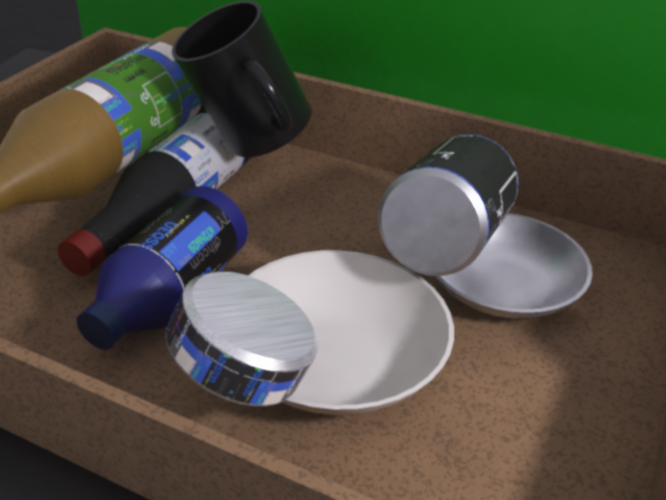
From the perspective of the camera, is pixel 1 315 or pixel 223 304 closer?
pixel 223 304

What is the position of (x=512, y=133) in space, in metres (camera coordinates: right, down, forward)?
(0.148, -0.096, 0.668)

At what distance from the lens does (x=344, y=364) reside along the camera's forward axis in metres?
0.54

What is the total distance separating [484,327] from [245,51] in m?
0.27

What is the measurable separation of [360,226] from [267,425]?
22.6 centimetres

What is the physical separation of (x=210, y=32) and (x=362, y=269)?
235 millimetres

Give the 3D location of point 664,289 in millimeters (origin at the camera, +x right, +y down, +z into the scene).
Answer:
(252, 30, 619)

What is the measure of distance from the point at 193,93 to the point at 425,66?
35.7 cm

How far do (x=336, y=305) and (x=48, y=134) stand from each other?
0.784 ft

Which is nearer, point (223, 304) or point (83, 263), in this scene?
point (223, 304)

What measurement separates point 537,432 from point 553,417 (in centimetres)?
1.8

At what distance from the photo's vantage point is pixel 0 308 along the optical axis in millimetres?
575

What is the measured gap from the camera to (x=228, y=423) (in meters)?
0.50

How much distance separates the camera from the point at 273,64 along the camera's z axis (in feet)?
2.00

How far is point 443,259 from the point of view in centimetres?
52.8

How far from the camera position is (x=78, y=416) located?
440mm

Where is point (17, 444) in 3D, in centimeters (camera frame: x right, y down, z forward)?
(-19.2, 11.8, 48.2)

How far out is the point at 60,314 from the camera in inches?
22.51

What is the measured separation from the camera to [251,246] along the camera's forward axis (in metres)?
0.64

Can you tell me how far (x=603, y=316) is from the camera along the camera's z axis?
591mm
